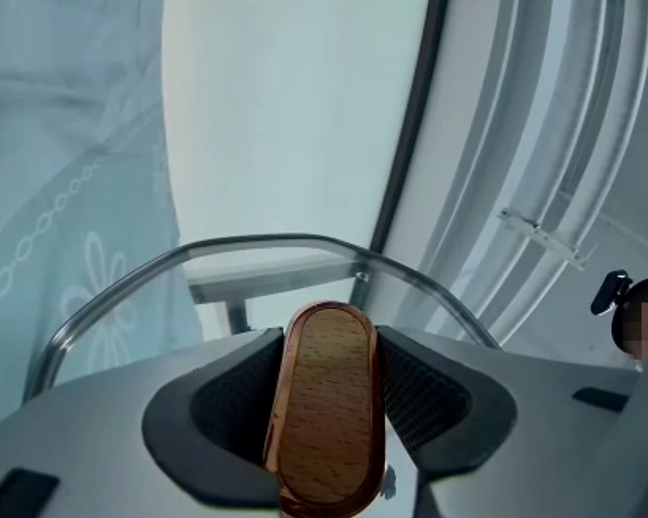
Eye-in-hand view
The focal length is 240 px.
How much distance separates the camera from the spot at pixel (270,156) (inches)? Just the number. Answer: 35.7
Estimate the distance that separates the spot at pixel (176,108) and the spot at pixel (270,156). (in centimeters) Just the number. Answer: 40.2
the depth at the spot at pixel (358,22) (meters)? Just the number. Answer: 0.662
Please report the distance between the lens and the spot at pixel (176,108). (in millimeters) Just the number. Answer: 654
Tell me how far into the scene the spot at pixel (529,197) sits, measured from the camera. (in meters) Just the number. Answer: 0.816
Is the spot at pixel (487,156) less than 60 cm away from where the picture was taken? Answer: no
